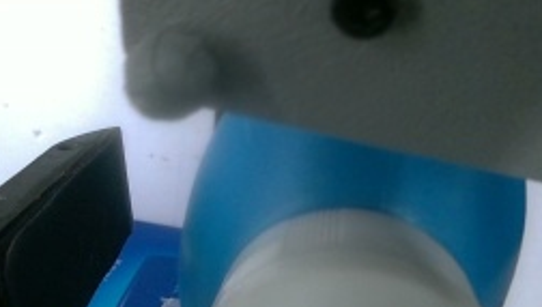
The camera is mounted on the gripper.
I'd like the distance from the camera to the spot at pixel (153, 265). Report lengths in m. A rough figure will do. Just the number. 0.32
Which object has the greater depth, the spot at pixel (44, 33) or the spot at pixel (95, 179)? spot at pixel (44, 33)
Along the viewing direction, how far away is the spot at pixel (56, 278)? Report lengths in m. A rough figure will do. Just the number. 0.09
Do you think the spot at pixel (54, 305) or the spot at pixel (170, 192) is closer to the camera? spot at pixel (54, 305)
